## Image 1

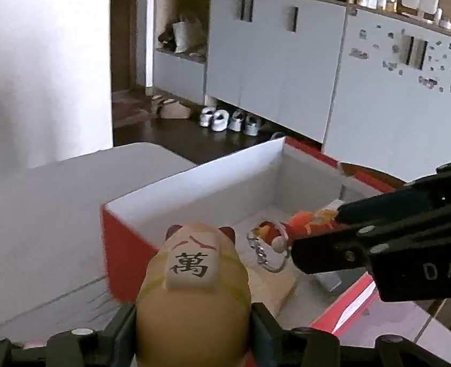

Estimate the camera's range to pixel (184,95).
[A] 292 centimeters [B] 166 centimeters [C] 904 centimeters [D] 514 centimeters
A
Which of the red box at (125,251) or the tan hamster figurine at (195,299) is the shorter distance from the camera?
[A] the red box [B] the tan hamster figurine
B
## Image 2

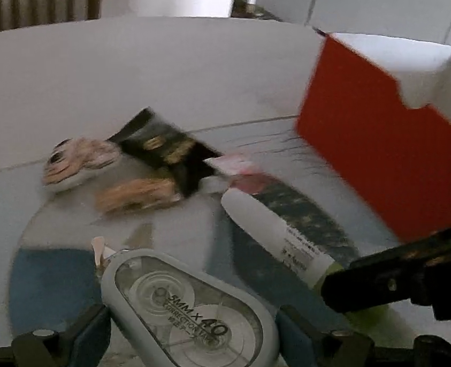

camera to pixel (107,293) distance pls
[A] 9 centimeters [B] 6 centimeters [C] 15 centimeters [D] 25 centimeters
C
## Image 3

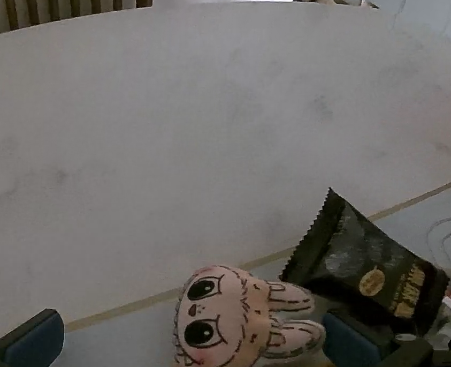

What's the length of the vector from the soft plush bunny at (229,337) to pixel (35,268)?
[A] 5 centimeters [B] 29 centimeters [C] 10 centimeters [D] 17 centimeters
C
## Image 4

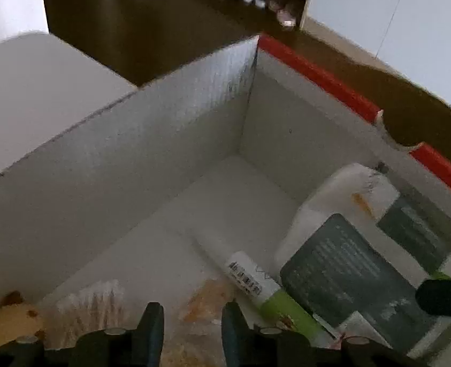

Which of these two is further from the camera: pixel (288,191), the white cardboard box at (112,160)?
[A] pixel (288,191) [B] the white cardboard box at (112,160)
A
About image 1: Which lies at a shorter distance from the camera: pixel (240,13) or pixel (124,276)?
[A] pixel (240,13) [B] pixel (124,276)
B
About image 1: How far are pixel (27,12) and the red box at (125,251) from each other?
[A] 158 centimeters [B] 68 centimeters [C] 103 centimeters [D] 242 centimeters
C
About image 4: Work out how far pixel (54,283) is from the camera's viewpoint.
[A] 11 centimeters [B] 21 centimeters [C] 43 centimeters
B
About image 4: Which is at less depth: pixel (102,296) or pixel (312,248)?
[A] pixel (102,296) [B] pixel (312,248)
A
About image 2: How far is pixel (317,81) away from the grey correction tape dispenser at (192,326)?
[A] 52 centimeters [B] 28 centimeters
B
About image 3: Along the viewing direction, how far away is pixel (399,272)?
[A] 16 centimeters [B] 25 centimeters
A
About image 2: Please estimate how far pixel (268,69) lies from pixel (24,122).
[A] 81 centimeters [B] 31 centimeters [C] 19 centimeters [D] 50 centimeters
B
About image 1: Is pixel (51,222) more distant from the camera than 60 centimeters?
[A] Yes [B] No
B
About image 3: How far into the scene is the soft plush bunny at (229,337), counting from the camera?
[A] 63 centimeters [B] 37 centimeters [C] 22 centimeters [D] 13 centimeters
D
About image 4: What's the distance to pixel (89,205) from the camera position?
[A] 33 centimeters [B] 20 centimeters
B
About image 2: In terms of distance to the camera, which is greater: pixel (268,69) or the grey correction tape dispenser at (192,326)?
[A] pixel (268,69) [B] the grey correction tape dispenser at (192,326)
A
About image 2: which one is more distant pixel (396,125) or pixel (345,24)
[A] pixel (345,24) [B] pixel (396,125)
A
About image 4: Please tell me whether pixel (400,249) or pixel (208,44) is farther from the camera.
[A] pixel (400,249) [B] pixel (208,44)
B
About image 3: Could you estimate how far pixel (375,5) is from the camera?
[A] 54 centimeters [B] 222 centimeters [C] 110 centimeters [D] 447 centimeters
B
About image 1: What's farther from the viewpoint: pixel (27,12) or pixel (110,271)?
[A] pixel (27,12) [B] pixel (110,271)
A
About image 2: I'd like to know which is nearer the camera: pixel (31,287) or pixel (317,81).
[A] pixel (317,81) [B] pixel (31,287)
B
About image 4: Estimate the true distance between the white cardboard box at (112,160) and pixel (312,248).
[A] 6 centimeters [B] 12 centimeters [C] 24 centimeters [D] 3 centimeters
B
